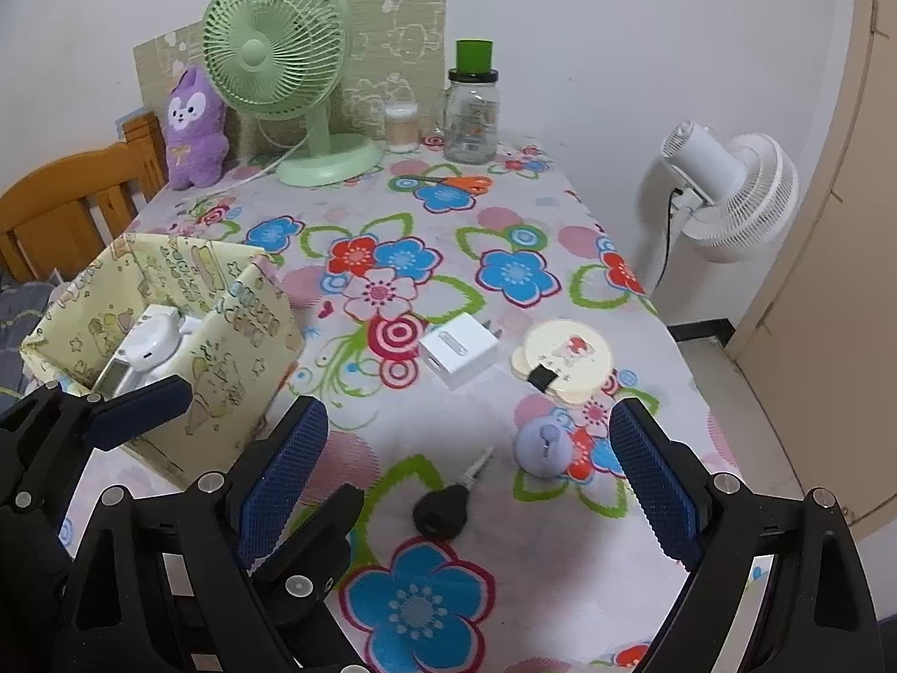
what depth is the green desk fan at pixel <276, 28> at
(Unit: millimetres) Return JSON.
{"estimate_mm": 315}
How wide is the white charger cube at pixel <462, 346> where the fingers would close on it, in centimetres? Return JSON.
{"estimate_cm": 5.1}
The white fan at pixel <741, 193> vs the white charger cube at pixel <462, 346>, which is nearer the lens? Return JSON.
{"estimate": "white charger cube"}
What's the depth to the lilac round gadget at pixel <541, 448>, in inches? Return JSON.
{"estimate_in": 9.0}
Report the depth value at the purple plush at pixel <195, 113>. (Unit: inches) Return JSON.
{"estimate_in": 18.1}
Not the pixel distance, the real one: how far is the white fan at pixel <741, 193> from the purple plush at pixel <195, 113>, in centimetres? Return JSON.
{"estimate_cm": 94.0}
